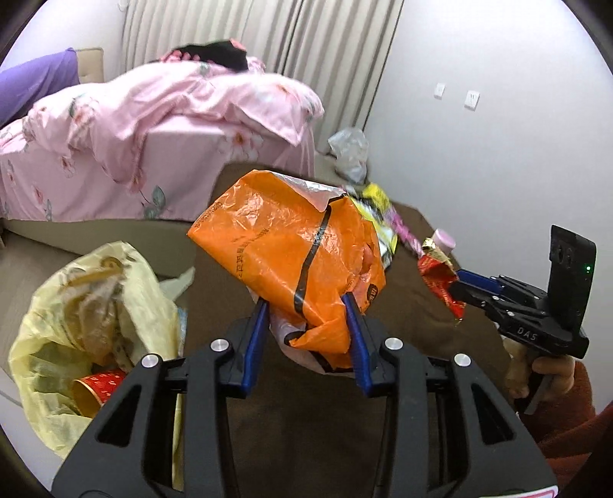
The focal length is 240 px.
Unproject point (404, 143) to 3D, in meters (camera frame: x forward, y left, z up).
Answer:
(1.368, -0.677, 0.678)

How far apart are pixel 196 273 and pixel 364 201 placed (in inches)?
12.90

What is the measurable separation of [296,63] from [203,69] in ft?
5.285

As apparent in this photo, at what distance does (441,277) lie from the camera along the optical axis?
200mm

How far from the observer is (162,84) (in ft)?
1.371

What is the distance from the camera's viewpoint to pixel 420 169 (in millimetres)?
1193

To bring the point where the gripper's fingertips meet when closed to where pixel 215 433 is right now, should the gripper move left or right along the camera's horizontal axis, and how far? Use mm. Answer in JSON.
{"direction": "left", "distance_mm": 21}

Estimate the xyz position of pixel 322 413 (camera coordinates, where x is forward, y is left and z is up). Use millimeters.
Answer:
(171, -17, -151)

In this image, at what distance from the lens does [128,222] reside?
1.911 feet

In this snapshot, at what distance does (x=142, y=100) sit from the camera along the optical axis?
0.392 metres

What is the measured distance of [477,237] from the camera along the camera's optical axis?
0.762 meters

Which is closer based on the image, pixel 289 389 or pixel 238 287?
pixel 289 389

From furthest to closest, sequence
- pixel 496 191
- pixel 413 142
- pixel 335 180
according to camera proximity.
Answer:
1. pixel 335 180
2. pixel 413 142
3. pixel 496 191

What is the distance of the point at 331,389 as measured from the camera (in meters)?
0.192

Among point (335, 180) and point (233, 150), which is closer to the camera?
point (233, 150)

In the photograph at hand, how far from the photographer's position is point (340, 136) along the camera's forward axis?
1807 mm

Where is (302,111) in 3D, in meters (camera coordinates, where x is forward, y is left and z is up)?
(0.465, 0.003, 0.298)

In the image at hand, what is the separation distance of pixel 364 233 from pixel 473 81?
1.233 m

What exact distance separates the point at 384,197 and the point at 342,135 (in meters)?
1.583

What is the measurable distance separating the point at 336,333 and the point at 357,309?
0.015 m

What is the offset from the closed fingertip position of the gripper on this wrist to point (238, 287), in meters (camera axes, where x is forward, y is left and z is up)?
(0.118, 0.071, -0.012)

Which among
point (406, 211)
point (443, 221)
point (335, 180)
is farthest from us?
point (335, 180)

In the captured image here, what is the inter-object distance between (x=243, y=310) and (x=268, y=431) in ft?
0.406

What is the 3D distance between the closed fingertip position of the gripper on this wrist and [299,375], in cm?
10.8

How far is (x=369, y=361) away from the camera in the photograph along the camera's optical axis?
71 millimetres

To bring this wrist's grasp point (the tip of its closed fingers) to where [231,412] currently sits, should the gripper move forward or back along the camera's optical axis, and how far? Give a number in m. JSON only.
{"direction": "forward", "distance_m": 0.020}
